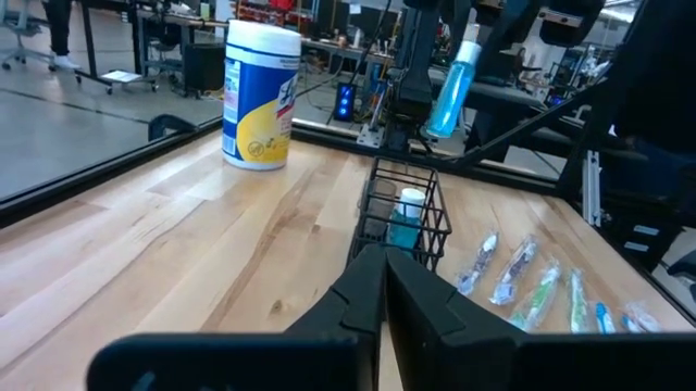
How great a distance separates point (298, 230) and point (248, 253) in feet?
0.279

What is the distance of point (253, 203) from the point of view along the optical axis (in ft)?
1.773

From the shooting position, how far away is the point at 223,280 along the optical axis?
387mm

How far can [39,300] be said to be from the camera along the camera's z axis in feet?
1.036

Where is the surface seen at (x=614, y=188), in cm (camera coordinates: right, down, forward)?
(62.9, -2.6, 83.1)

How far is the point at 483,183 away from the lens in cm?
84.4

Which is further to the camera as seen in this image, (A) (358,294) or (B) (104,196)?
(B) (104,196)

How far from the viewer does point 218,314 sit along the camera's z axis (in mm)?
345

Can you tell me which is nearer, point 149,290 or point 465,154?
point 149,290

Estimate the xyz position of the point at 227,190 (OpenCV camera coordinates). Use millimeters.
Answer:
(-198, -14, 564)

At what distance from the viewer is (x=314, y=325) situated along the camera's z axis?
61 mm

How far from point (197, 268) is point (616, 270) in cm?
62.4

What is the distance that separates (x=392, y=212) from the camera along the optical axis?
398mm

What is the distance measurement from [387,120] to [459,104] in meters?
0.396

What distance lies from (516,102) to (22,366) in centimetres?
118.8

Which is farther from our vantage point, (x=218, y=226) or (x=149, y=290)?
(x=218, y=226)

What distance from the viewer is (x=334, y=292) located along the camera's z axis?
74mm

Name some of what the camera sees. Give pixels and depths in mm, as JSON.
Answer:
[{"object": "bottle", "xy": [450, 92], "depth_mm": 358}, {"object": "white cap", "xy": [412, 197], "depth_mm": 376}]
